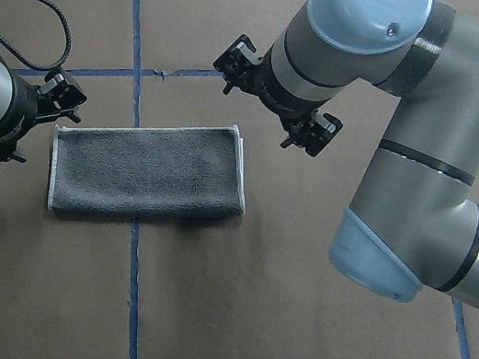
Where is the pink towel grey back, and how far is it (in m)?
(115, 172), 0.835 m
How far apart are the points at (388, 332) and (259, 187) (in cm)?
23.3
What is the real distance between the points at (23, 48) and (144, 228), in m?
0.314
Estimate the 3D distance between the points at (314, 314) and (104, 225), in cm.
28.2
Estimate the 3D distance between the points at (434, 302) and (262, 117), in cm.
31.5
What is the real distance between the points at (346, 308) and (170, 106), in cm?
34.4
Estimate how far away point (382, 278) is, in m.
0.484
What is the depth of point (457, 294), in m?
0.494
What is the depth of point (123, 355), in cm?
76.3
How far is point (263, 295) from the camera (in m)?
0.789
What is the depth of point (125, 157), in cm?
84.5
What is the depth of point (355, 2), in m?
0.442
